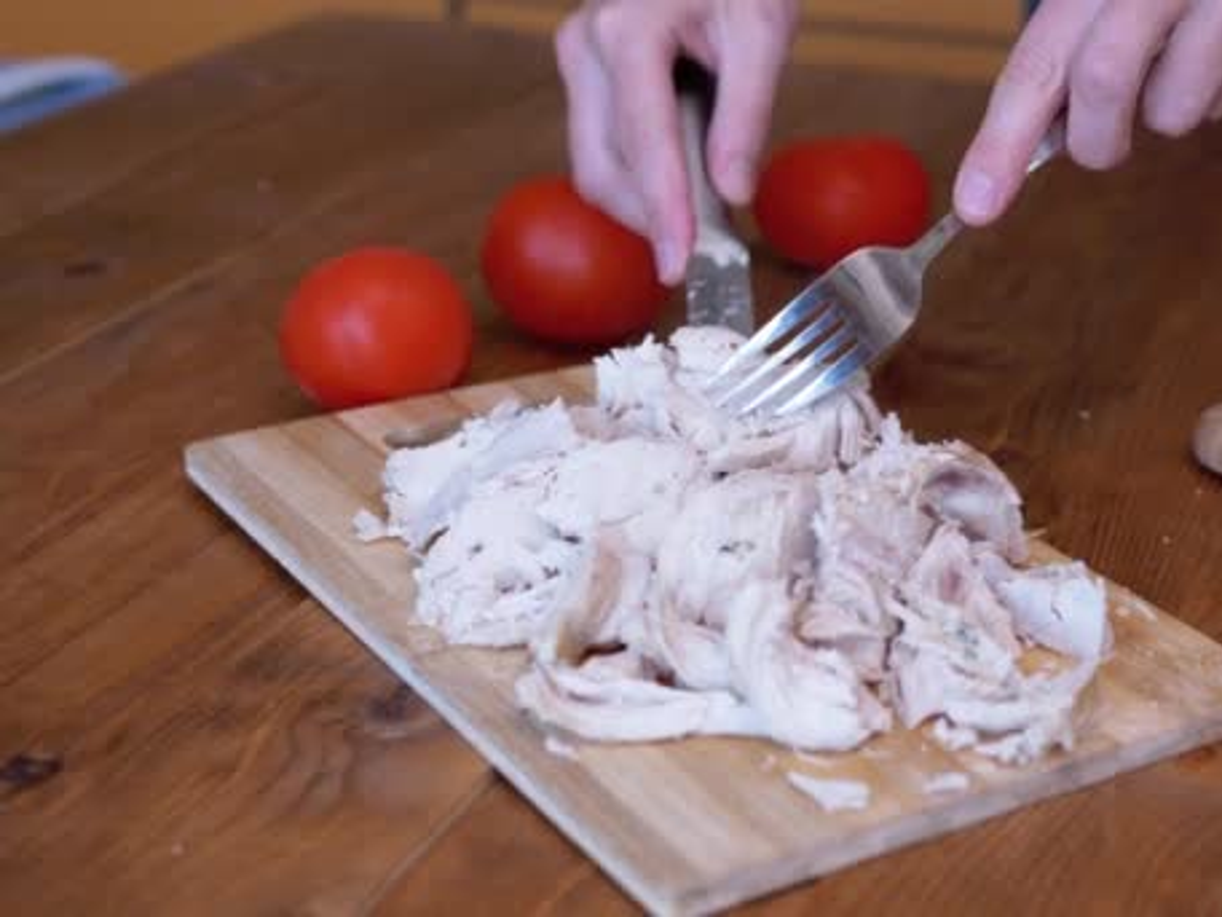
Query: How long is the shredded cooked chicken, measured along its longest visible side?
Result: 21.8 cm
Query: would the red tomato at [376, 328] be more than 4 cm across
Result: yes
